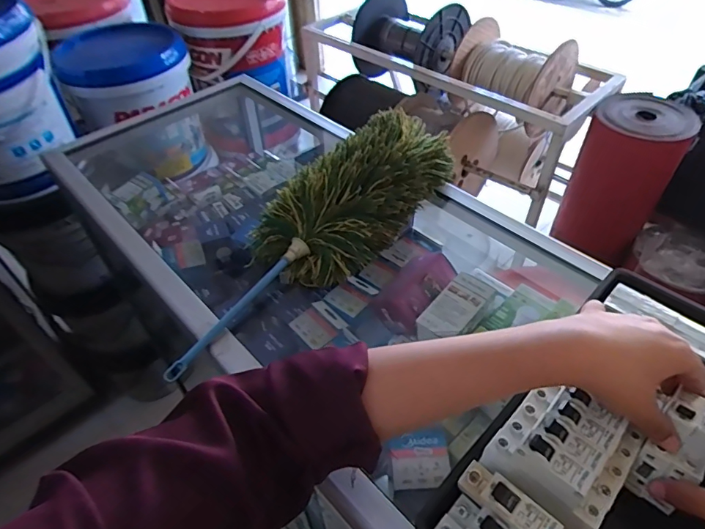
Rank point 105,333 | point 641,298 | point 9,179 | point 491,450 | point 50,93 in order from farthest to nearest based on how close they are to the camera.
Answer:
point 105,333, point 9,179, point 50,93, point 641,298, point 491,450

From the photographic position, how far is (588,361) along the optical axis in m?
0.28

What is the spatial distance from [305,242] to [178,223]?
0.40 m

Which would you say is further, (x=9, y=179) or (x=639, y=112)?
(x=639, y=112)

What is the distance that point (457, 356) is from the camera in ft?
0.94

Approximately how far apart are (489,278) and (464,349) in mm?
410

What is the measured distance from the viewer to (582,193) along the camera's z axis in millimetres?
1352

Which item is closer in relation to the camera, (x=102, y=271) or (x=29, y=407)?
(x=102, y=271)

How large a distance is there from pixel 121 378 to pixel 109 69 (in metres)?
0.93

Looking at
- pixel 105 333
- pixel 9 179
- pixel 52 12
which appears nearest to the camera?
pixel 9 179

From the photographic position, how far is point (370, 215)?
536 millimetres

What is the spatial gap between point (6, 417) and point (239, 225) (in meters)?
1.25

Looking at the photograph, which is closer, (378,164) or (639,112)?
(378,164)

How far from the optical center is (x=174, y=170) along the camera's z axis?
3.876ft

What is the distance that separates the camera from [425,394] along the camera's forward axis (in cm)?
28.9

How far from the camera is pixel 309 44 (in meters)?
1.68

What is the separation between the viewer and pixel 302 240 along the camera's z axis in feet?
1.75

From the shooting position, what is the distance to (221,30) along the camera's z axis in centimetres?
127.7

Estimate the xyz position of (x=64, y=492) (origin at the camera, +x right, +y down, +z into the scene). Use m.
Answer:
(-0.148, 0.117, 0.236)

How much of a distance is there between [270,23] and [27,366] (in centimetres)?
122.9

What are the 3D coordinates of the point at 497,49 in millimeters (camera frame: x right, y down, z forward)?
(426, -633, 1356)

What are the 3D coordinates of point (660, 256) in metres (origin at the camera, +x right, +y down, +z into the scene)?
(0.857, -0.021, 1.281)

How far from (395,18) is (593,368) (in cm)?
160.0
